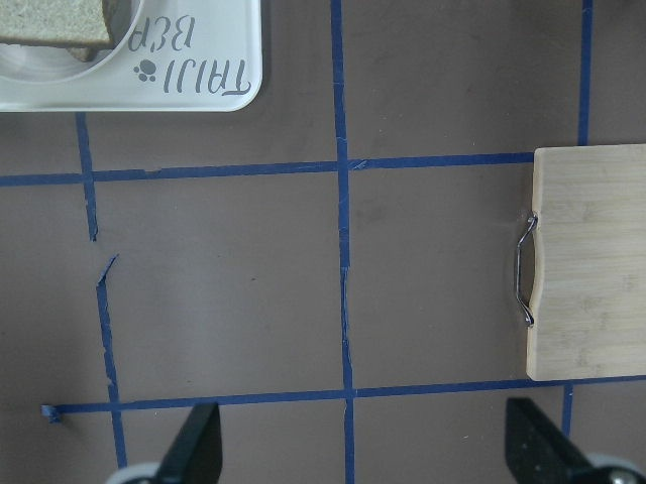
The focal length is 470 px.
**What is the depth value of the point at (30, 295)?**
45.9 cm

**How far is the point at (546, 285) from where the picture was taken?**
46.5 cm

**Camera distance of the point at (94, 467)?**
49.8 cm

